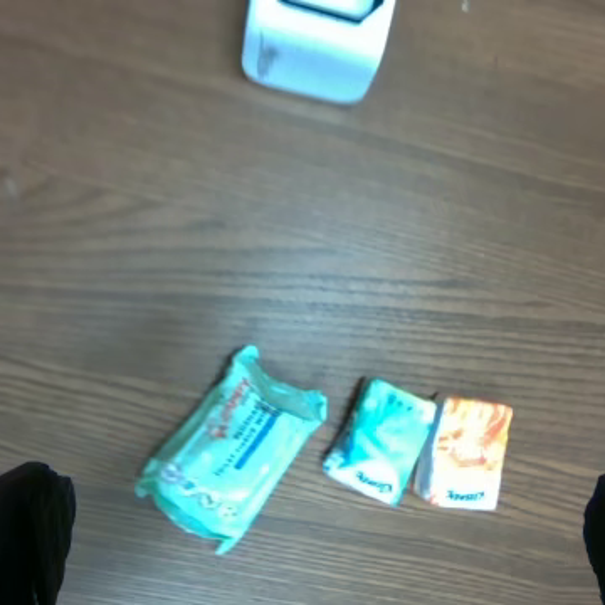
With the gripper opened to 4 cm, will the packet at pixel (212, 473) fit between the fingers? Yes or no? No.
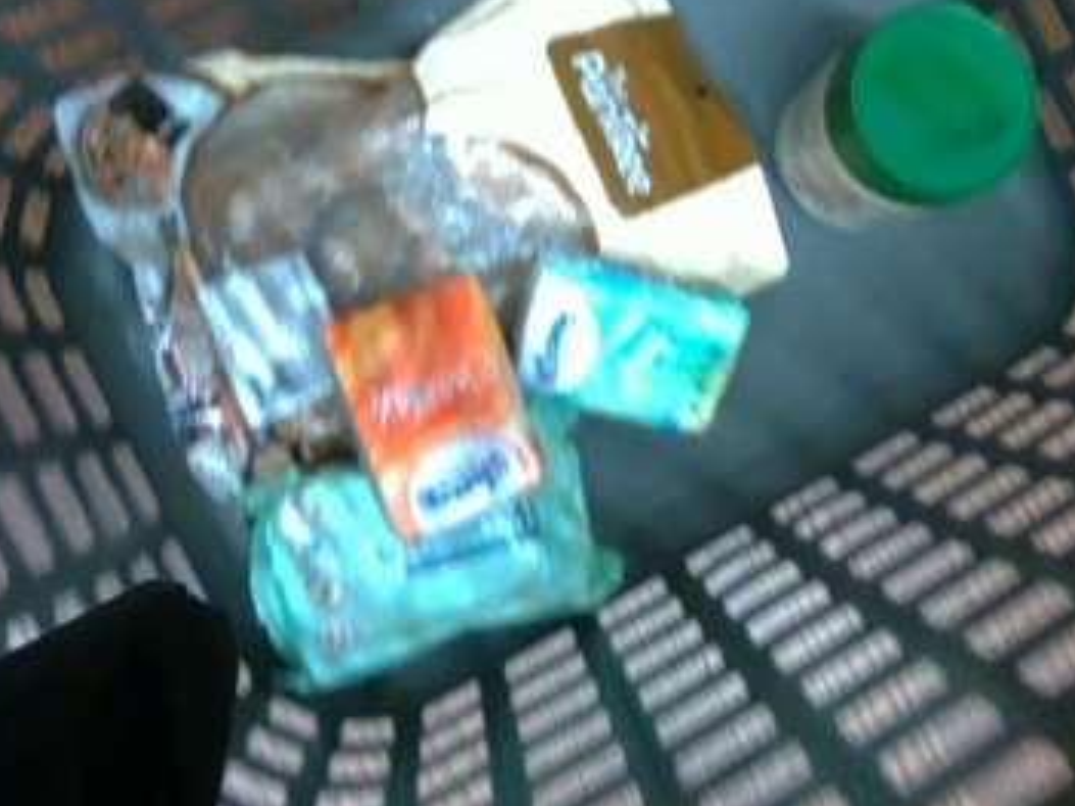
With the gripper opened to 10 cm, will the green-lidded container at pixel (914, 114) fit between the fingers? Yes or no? Yes.
